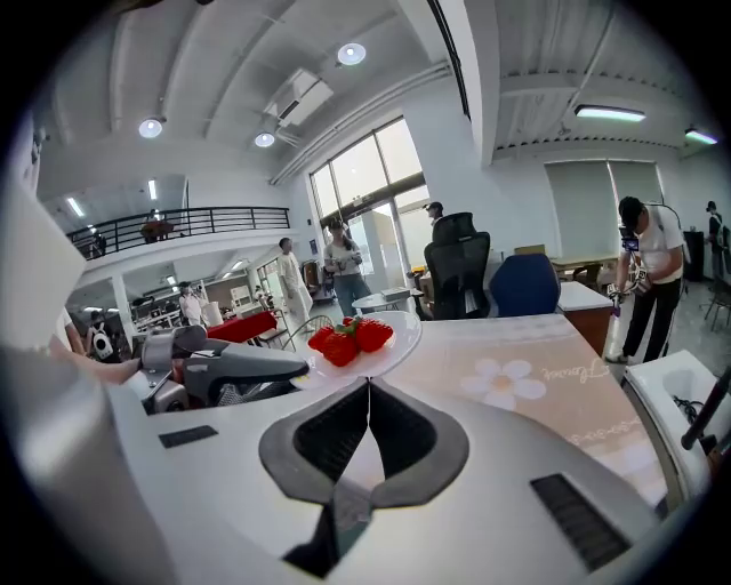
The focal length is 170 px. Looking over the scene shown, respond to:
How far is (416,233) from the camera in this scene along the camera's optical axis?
4.039 meters

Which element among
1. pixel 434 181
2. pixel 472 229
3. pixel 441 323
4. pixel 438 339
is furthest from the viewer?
pixel 434 181

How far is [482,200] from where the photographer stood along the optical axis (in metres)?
2.776

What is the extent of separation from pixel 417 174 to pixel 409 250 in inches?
74.04

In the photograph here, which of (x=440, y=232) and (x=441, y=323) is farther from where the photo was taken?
(x=440, y=232)

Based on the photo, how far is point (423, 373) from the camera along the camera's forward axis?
1.365 ft

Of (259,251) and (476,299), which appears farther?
(259,251)

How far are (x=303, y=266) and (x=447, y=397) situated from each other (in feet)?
18.189

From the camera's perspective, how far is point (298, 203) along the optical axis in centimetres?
516.5

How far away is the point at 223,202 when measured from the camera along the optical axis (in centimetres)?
375.9

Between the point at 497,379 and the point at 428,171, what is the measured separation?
412.4cm

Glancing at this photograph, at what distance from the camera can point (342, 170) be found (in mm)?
4530

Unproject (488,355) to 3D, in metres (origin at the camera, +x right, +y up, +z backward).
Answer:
(0.323, -0.170, -0.394)

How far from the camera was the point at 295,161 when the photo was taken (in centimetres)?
436.8

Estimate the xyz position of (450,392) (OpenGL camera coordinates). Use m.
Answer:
(0.179, -0.217, -0.324)

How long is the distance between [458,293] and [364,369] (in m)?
1.212

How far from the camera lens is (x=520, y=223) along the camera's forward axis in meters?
2.512
